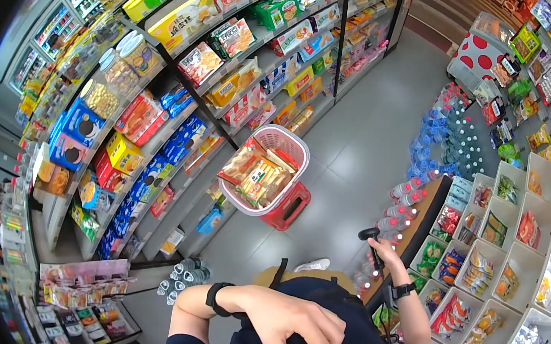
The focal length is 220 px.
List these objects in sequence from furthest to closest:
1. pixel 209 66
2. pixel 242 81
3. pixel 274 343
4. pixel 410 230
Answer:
pixel 410 230 > pixel 242 81 > pixel 209 66 > pixel 274 343

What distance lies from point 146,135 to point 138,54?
0.301 m

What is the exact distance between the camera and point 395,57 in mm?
1841

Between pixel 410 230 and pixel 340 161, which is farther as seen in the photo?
pixel 340 161

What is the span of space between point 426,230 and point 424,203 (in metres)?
0.252

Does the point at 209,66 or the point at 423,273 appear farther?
the point at 423,273

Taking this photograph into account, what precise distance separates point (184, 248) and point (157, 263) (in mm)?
239

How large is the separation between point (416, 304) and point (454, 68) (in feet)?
7.869

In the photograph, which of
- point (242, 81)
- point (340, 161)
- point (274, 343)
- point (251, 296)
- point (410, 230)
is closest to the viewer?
point (274, 343)

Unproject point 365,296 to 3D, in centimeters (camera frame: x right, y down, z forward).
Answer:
(53.6, 77.0, 107.7)

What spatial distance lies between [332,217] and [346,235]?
7.44 inches

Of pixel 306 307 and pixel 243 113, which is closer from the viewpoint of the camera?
pixel 306 307

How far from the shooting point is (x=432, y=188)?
3.824 feet

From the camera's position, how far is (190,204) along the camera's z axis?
111.4 centimetres

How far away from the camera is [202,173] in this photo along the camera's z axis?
1.073 metres

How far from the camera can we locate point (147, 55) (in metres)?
0.483

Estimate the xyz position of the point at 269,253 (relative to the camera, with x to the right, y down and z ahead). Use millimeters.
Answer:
(-53, 623, 1558)

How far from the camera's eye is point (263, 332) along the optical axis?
0.219 meters

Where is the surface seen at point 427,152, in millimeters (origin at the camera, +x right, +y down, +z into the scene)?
(1122, -153, 1308)

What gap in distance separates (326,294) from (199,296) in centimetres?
33.2

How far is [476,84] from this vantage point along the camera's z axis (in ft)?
4.683

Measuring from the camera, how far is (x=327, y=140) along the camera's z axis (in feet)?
5.880

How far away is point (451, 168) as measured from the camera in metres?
1.272
